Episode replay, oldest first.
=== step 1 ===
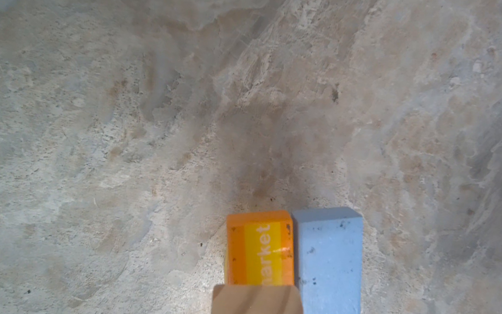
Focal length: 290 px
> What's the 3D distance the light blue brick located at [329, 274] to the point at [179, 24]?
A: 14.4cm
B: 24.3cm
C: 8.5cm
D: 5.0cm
A
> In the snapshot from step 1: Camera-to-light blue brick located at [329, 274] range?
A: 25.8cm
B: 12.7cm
B
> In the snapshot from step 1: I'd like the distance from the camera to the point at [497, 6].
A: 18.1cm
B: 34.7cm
A
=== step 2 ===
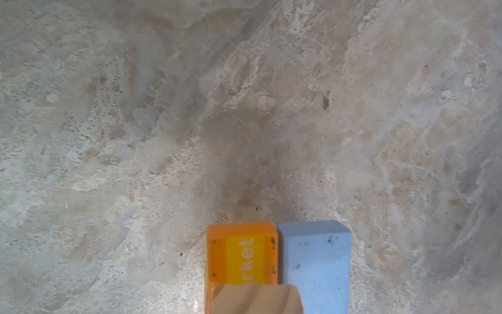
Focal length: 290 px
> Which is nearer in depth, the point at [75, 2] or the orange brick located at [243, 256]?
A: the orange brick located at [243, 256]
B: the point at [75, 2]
A
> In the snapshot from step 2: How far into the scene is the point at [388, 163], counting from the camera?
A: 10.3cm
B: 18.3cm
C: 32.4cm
B
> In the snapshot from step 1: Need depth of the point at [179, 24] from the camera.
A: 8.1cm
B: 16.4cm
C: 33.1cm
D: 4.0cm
B
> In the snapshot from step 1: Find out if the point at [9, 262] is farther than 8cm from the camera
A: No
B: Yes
B
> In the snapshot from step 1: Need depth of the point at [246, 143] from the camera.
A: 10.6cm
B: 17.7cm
B
